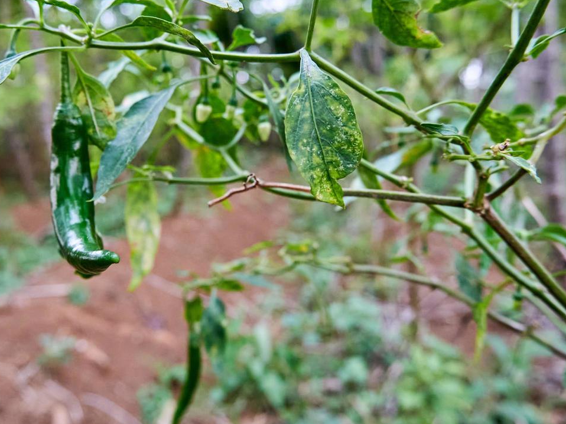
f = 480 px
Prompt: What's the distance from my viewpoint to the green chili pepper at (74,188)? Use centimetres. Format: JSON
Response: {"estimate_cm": 26.2}

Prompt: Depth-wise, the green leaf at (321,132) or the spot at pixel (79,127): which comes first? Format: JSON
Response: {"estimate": "green leaf at (321,132)"}

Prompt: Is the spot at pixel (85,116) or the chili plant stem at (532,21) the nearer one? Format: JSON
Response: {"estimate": "chili plant stem at (532,21)"}

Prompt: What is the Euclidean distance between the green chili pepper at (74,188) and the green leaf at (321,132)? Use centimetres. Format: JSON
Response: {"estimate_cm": 14.0}

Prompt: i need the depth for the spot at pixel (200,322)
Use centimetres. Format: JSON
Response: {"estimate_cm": 38.4}

